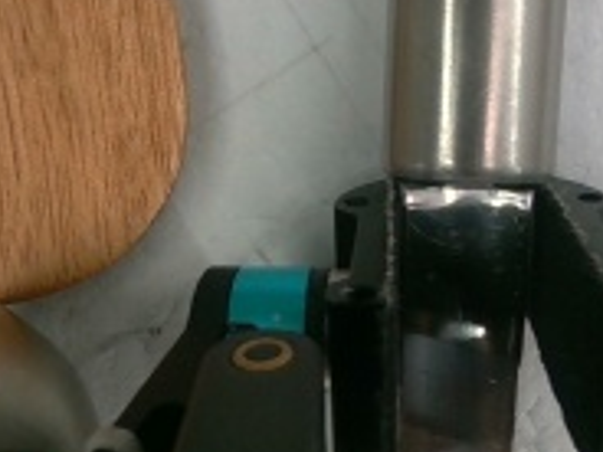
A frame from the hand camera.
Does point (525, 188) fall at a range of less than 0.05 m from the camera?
No.
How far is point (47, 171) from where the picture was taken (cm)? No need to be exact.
10
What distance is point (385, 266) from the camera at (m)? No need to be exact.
0.07
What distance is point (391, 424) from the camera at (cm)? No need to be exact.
7
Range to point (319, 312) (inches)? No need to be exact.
3
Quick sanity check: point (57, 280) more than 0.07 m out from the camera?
Yes.
